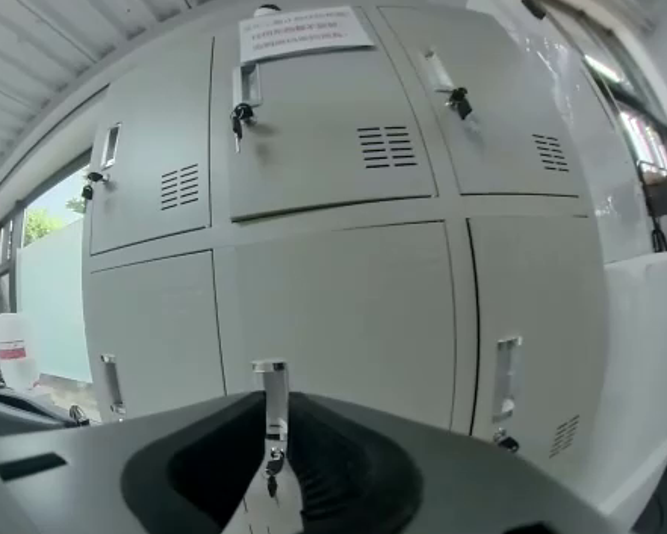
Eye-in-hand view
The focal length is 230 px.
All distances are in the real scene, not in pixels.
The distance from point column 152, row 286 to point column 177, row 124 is 268 millimeters.
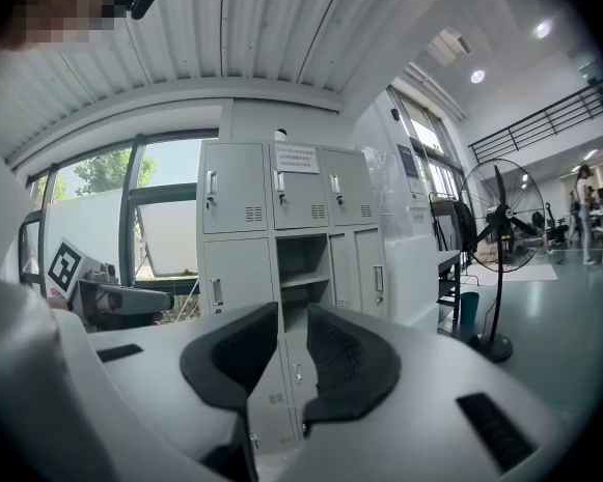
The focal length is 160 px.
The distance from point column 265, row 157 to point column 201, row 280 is 601 millimeters.
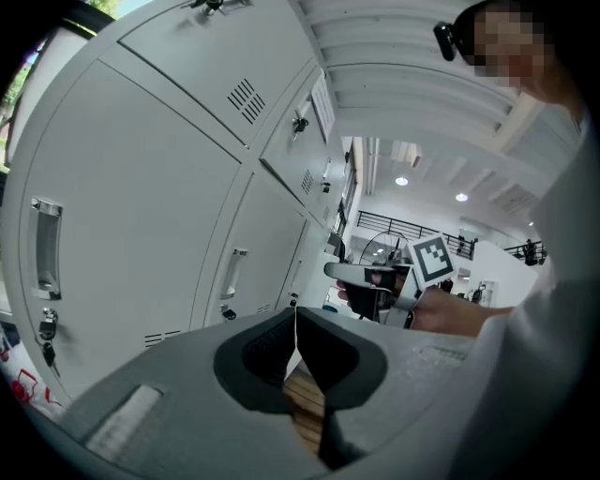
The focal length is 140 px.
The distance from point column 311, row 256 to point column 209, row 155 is 579 millimeters.
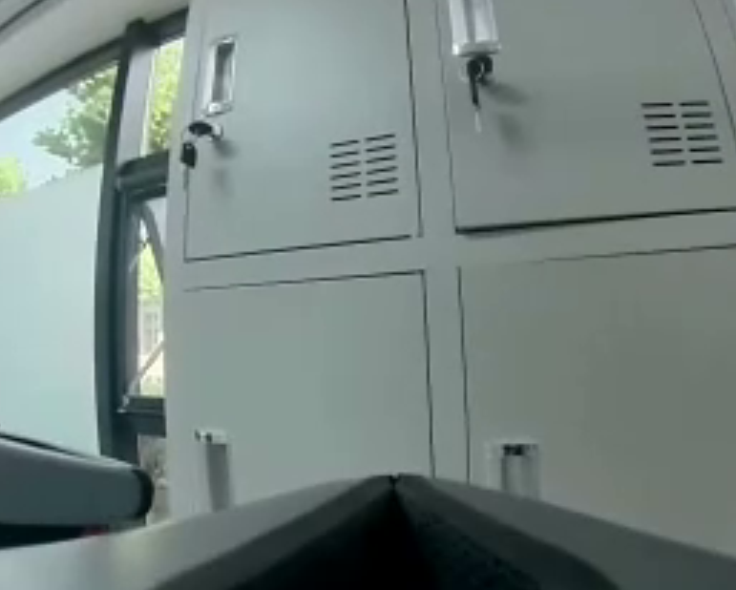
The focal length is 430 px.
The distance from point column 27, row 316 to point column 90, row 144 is 765 millimeters.
